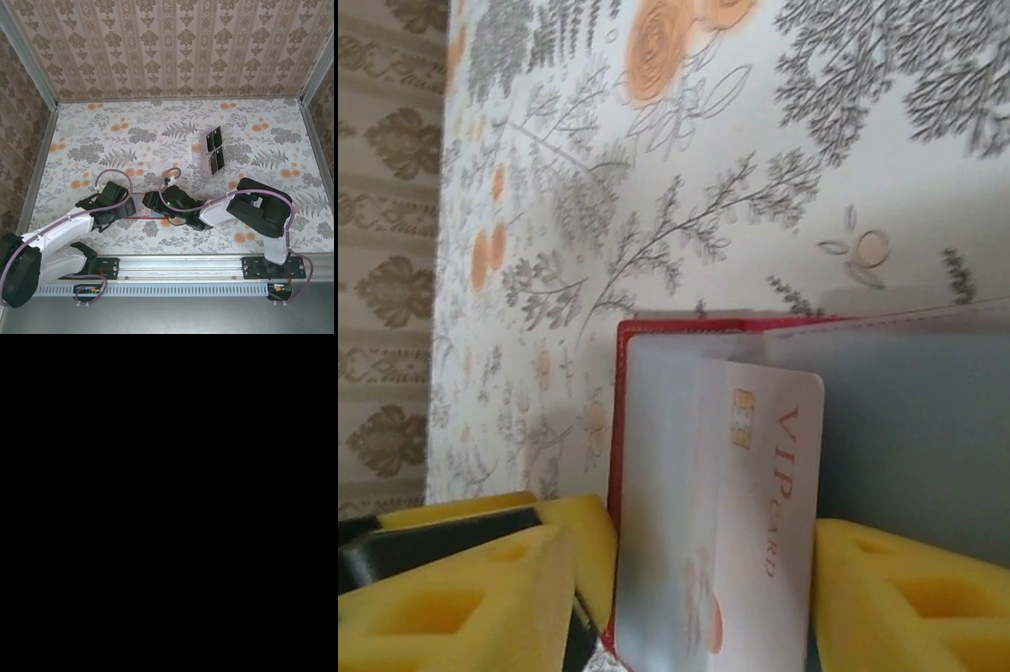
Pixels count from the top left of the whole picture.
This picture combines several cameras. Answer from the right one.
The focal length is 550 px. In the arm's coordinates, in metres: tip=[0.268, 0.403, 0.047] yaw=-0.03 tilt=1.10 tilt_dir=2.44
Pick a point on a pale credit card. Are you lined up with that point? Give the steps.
Pale credit card: at (760, 479)
Spot straight below the gripper: (754, 537)
Gap right in the image ≈ 0.002 m
Gap up in the image ≈ 0.010 m
Image right, in the arm's axes = (cos(yaw), sin(yaw)) = (cos(-0.03), sin(-0.03)) = (1.000, -0.030)
Image up, in the arm's axes = (-sin(yaw), cos(yaw)) = (0.030, 1.000)
Move = gap right · image right + gap up · image up = 0.002 · (1.000, -0.030) + 0.010 · (0.030, 1.000) = (0.002, 0.010) m
New position = tip + move = (0.268, 0.403) + (0.002, 0.010) = (0.270, 0.413) m
Length of the move = √(0.002² + 0.010²) = 0.010 m
Lined up (within 0.02 m)? 0.010 < 0.02, so yes
